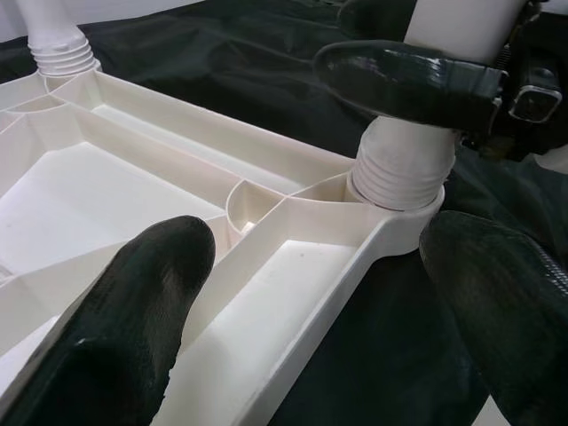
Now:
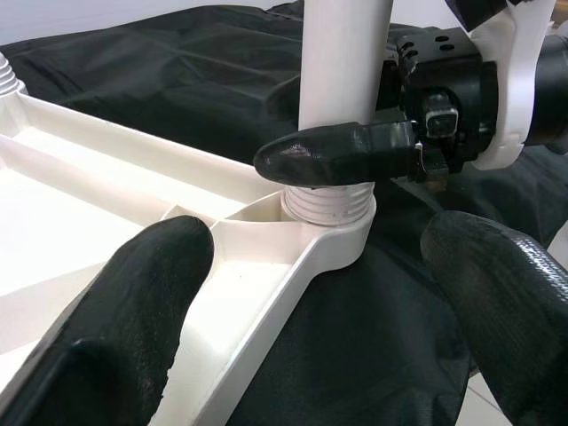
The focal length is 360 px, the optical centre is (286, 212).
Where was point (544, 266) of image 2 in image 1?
on the gripper
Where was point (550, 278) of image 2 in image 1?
on the gripper
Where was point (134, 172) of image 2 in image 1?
[196, 149]
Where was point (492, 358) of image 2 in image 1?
on the gripper
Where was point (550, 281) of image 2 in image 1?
on the gripper
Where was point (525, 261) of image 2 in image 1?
on the gripper
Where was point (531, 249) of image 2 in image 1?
on the gripper
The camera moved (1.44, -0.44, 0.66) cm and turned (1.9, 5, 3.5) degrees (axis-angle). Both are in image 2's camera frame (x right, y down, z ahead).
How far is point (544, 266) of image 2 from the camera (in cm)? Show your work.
Match in image 1: it moves with the camera, so can't triangulate
Depth by eye ~ 6.4 cm
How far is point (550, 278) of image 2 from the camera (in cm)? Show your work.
Match in image 1: it moves with the camera, so can't triangulate
Depth by eye ~ 6.2 cm
